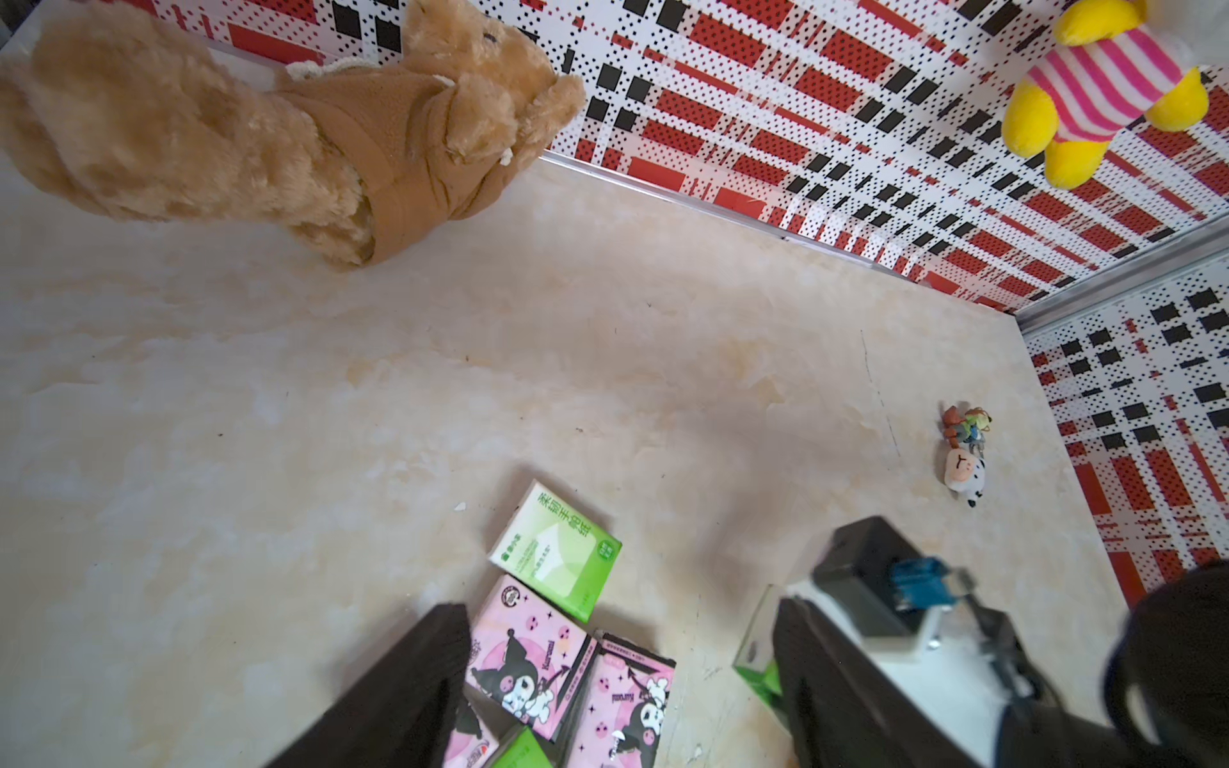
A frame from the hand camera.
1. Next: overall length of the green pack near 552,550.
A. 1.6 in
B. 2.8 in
B
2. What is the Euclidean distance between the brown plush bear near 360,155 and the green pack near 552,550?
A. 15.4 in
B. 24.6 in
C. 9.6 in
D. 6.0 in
C
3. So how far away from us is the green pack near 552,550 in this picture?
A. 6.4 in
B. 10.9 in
B
